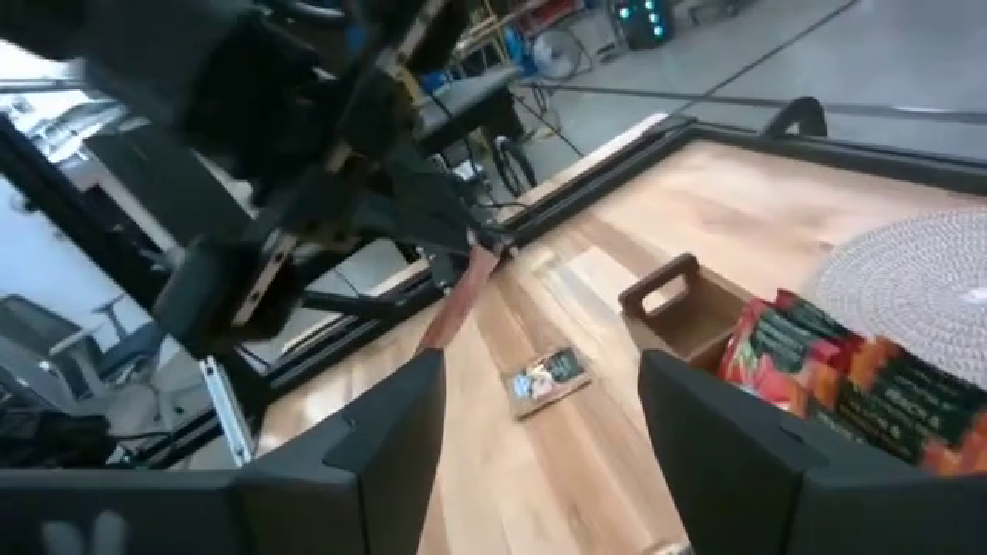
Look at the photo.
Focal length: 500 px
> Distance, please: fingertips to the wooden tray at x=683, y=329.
338 mm
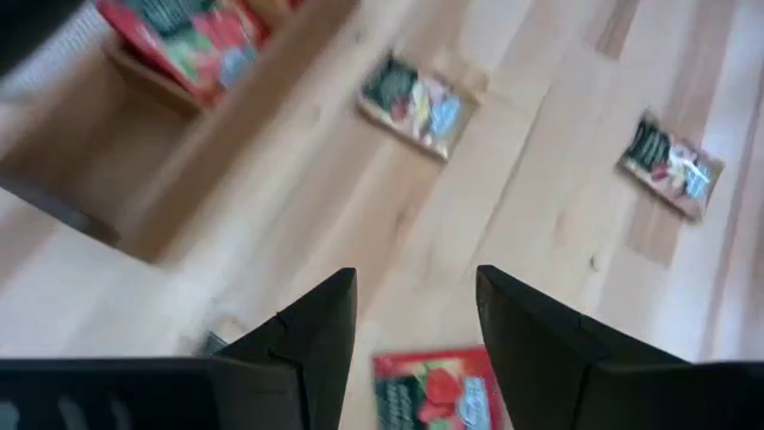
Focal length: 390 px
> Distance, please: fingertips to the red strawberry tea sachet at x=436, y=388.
139 mm
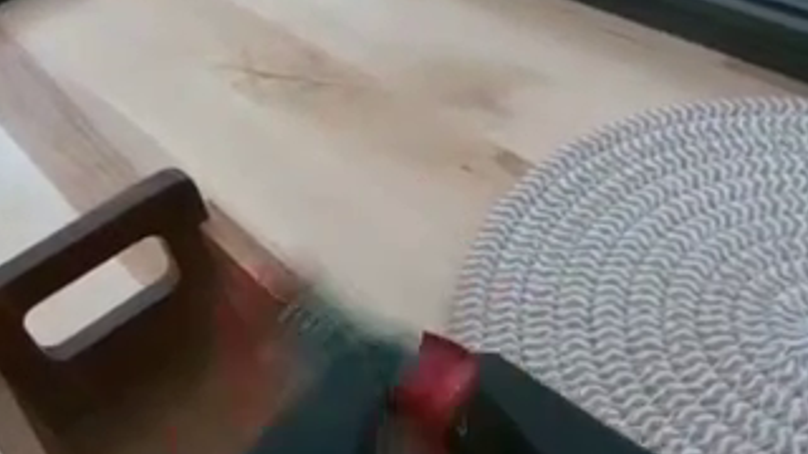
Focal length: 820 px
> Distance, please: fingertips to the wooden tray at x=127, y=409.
144 mm
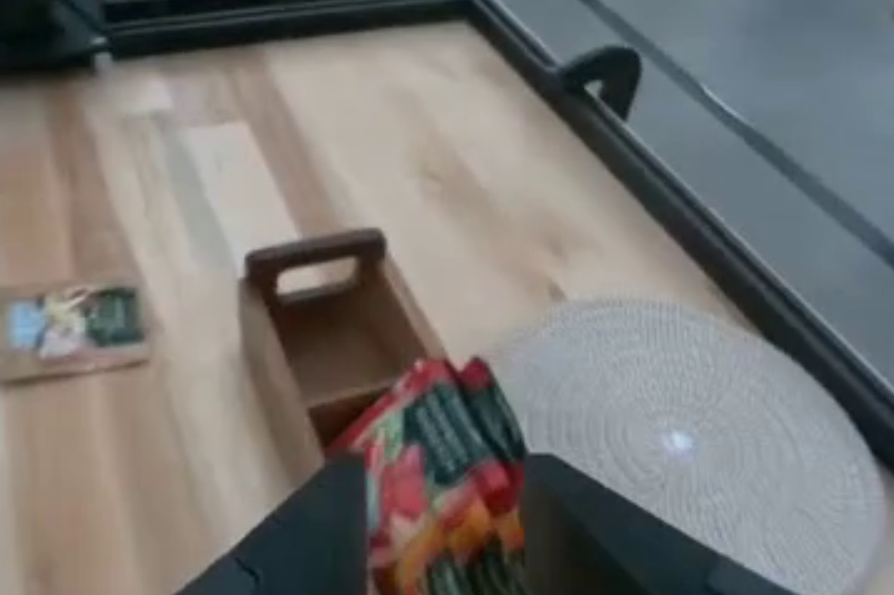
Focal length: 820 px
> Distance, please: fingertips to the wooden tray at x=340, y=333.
315 mm
